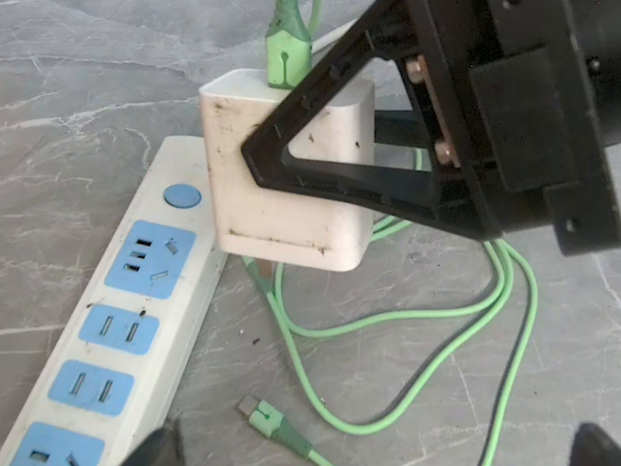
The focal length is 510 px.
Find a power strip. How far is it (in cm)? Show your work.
Position in the image: (101, 395)
Edge pixels: (58, 340), (171, 399)
Size in pixels = sqrt((171 - 58)^2 + (399 - 340)^2) = 127 px
Actual size: about 5.6 cm
Depth = focal length * actual size / size in pixels = 510 * 5.6 / 127 = 22.5 cm
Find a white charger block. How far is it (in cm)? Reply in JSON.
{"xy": [299, 230], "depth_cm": 17.3}
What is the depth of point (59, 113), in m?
0.333
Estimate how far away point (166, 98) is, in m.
0.341
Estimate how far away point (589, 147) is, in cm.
10.1
